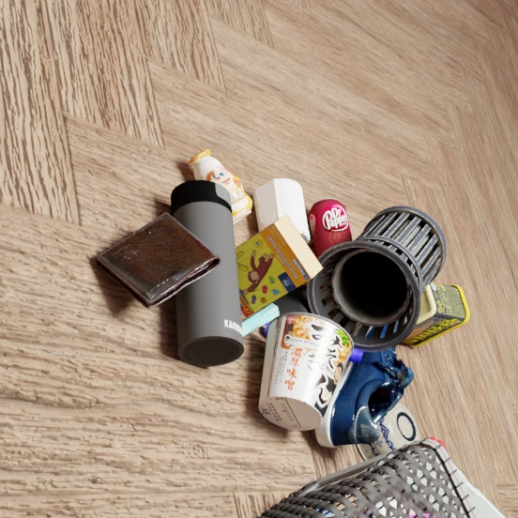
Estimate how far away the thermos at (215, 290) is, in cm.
111.9
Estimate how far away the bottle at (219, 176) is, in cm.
122.9
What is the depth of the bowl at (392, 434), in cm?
131.3
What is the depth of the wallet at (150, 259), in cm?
104.6
